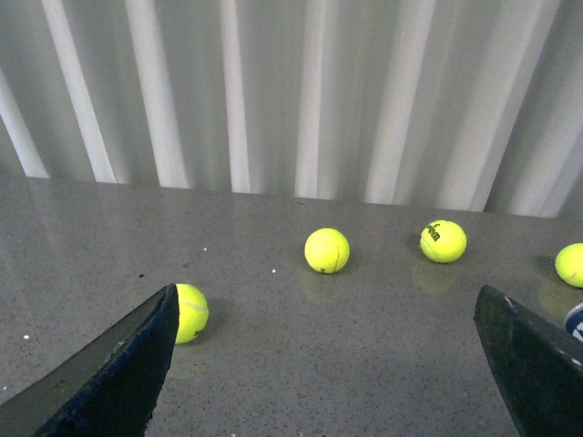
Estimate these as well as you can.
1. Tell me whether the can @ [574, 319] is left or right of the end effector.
Right.
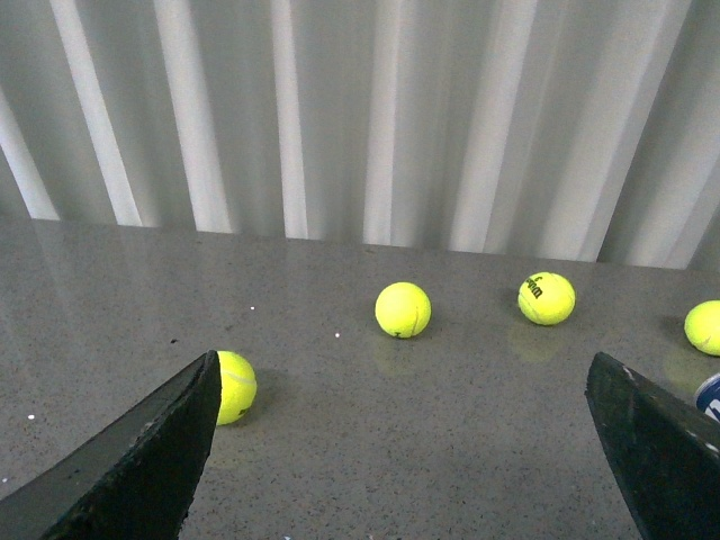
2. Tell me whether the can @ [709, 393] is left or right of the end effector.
Right.
